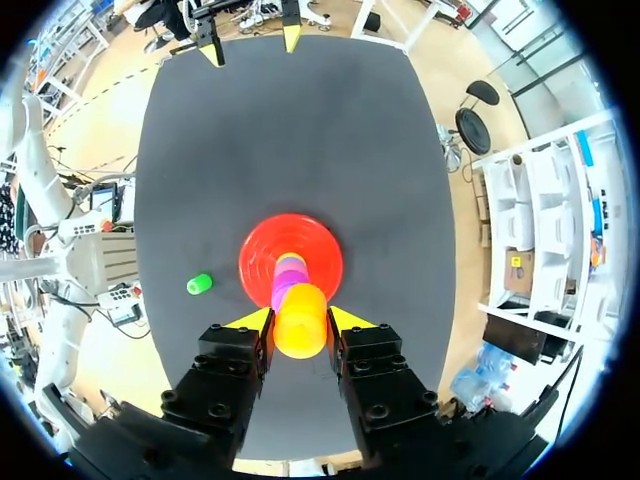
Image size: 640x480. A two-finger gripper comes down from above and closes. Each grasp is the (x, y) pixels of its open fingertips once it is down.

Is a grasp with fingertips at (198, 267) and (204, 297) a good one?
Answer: Yes

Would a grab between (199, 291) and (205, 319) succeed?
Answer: No

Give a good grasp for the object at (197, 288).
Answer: [[195, 270], [208, 295]]

